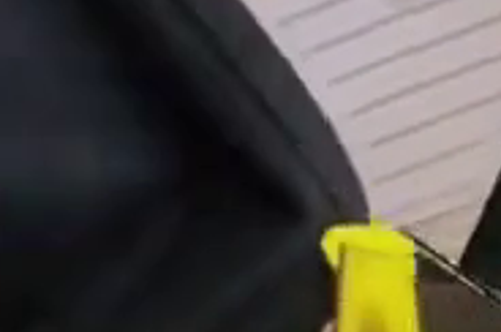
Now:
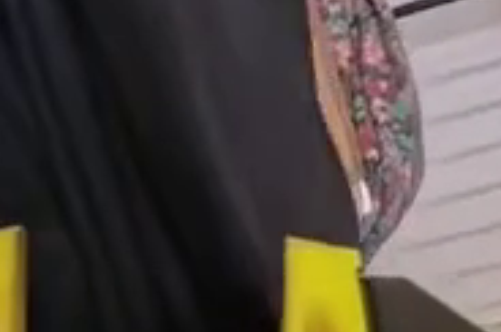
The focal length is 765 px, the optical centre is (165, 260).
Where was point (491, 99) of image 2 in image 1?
[328, 38]
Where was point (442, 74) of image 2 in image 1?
[280, 20]
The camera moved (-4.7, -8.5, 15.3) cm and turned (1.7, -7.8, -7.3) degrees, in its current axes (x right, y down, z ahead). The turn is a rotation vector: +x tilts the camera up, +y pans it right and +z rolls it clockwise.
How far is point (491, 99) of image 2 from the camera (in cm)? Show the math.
Match in image 1: (328, 38)
Lens distortion: too large to triangulate
Depth by eye ≈ 232.9 cm
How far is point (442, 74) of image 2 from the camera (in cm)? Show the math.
Match in image 1: (280, 20)
Lens distortion: too large to triangulate
Depth by eye ≈ 236.2 cm
